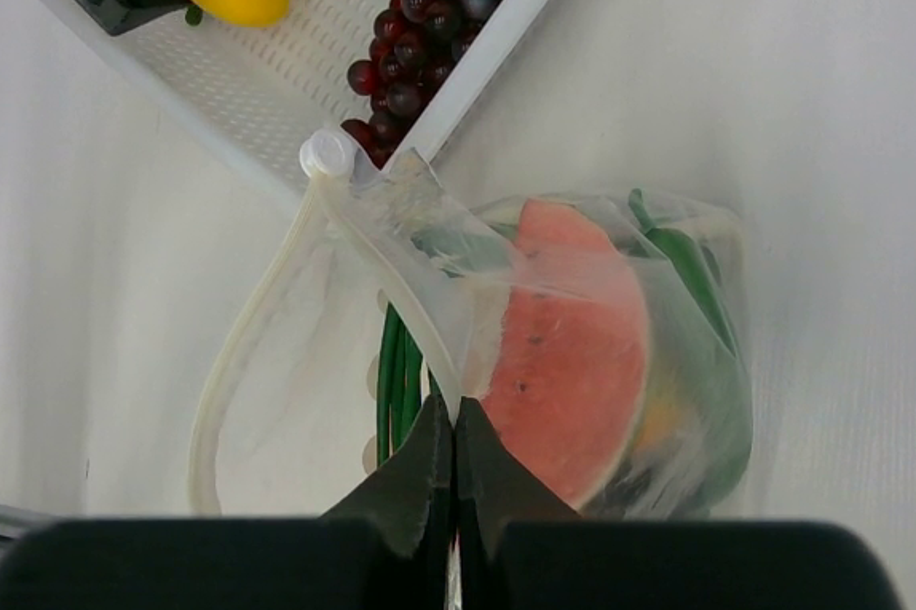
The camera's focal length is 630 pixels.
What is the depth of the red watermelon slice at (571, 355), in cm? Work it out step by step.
Real size ≈ 5.6 cm
Endpoints: (501, 341), (646, 371)
Size in the image = sqrt((646 - 501)^2 + (371 - 341)^2) = 148 px
Depth = focal length * real size / size in the image = 630 * 5.6 / 148 = 23.8 cm
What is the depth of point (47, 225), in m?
0.52
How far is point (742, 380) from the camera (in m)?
0.33
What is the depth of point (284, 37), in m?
0.44
